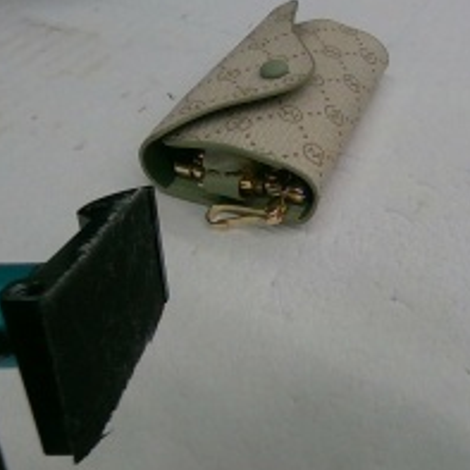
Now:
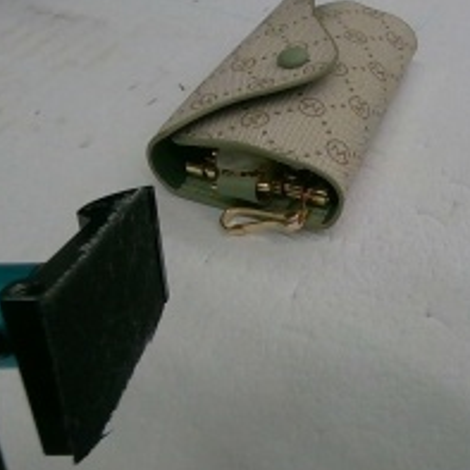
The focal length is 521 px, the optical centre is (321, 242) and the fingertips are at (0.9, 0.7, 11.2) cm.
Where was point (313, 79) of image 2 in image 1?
[292, 89]
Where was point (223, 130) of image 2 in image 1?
[209, 133]
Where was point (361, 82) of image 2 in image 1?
[336, 92]
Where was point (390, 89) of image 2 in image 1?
[362, 99]
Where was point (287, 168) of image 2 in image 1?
[267, 168]
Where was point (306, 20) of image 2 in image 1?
[286, 36]
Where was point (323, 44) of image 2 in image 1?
[301, 57]
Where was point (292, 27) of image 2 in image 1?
[273, 42]
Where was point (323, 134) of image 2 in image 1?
[300, 138]
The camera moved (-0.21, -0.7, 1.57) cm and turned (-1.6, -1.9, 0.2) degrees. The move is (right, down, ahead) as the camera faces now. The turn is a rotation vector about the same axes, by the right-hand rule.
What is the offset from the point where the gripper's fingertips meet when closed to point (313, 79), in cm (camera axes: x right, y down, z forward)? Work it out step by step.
Match in image 1: (292, 89)
Lens distortion: small
With the camera's turn undone = (292, 89) rotated by (1.6, 1.9, -0.2) degrees = (309, 73)
Shift in y = 73 - 79 = -6 px, too small to triangulate
Estimated depth ≈ 16.0 cm
Right of the camera = (x - centre x) * depth / focal length = (313 - 321) * 16.0 / 521 = -0.2 cm
Down from the camera = (y - centre y) * depth / focal length = (79 - 242) * 16.0 / 521 = -5.0 cm
Offset = (right, down, depth) - fingertips = (-0.2, -5.0, 16.0) - (0.9, 0.7, 11.2) = (-1.1, -5.7, 4.8) cm
Between the fingers? no
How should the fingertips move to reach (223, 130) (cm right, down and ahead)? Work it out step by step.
Match in image 1: (209, 133)
Lens distortion: small
With the camera's turn undone = (209, 133) rotated by (1.6, 1.9, -0.2) degrees = (226, 119)
Shift in y = 119 - 130 = -11 px
Pixels from centre = 119 - 242 = -123 px
Depth = (focal length * move down - pixels from centre * move ahead) / shift = (521 * (-0.7) - (-123) * 1.57) / (-11) = (-364.7 - (-193.11)) / (-11) = -171.59 / (-11) = 15.6 cm
Right of the camera = (x - centre x) * depth / focal length = (223 - 321) * 15.6 / 521 = -2.9 cm
Down from the camera = (y - centre y) * depth / focal length = (130 - 242) * 15.6 / 521 = -3.4 cm
Offset = (right, down, depth) - fingertips = (-2.9, -3.4, 15.6) - (0.9, 0.7, 11.2) = (-3.8, -4.1, 4.4) cm
Between the fingers? no
